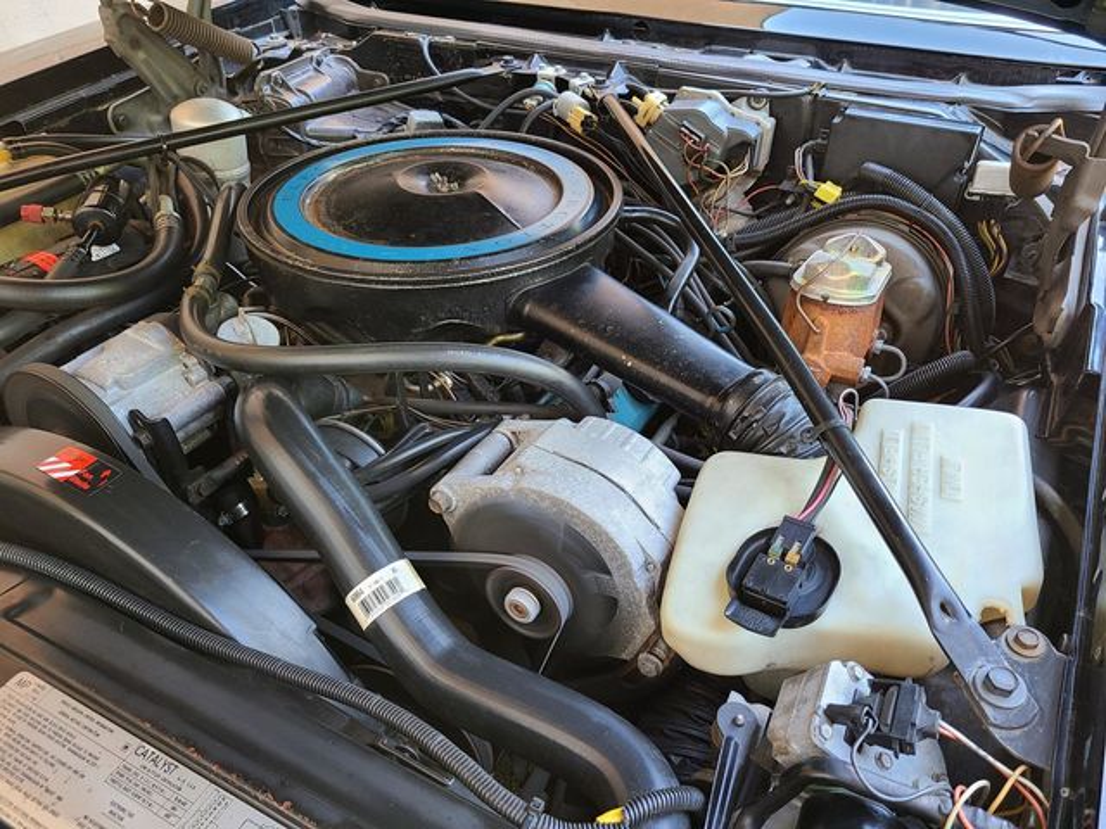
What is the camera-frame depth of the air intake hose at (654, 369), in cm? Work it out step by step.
Edge pixels: (539, 287), (822, 453)
Real size across the view ≈ 30.2 cm
Size in pixels = sqrt((822 - 539)^2 + (453 - 287)^2) = 328 px
Focal length ≈ 830 px
Depth = focal length * real size / size in pixels = 830 * 30.2 / 328 = 76.4 cm
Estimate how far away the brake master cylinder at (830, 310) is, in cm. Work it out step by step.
Edge pixels: (857, 232), (822, 386)
Real size across the view ≈ 16.2 cm
Size in pixels = sqrt((857 - 822)^2 + (386 - 232)^2) = 158 px
Depth = focal length * real size / size in pixels = 830 * 16.2 / 158 = 85.1 cm
